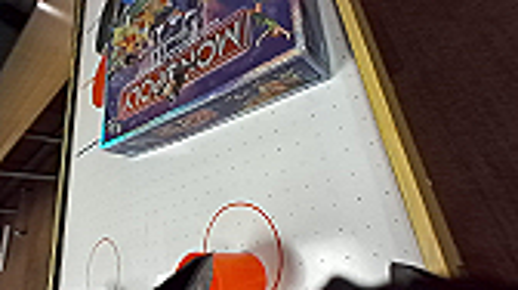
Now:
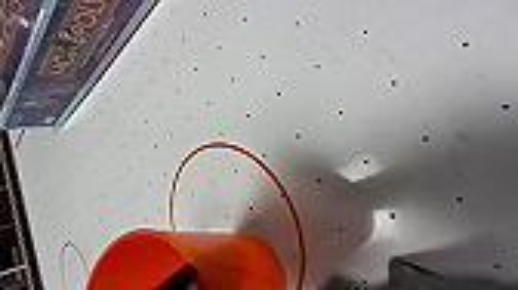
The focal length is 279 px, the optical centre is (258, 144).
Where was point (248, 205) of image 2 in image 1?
[256, 240]
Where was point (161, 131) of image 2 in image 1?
[215, 185]
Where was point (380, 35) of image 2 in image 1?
[332, 182]
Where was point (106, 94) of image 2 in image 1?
[181, 151]
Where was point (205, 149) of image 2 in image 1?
[240, 205]
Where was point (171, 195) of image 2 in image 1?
[210, 225]
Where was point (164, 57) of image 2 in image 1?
[229, 147]
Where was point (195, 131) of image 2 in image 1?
[237, 193]
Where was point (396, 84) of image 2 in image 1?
[334, 204]
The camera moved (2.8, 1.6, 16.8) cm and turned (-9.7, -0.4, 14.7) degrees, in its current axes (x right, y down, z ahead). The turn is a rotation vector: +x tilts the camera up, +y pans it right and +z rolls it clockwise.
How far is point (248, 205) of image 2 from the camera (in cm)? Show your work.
Match in image 1: (256, 240)
Lens distortion: small
Corrected for the turn = (256, 240) rotated by (9.7, 0.4, -14.7) degrees = (276, 187)
Parallax in x = 276 − 248 = 28 px
Pixels from centre = 276 − 258 = 18 px
Depth = (focal length × move right − pixels from centre × move ahead) ÷ parallax = (279 × 2.8 − 18 × 16.8) ÷ 28 = (781.2 − 302.4) ÷ 28 = 478.8 ÷ 28 = 17.1 cm
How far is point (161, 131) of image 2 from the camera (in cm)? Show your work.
Match in image 1: (215, 185)
Lens distortion: small
Corrected for the turn = (215, 185) rotated by (9.7, 0.4, -14.7) degrees = (223, 147)
Parallax in x = 223 − 161 = 62 px
Pixels from centre = 223 − 258 = -35 px
Depth = (focal length × move right − pixels from centre × move ahead) ÷ parallax = (279 × 2.8 − (-35) × 16.8) ÷ 62 = (781.2 − (-588)) ÷ 62 = 1369.2 ÷ 62 = 22.1 cm
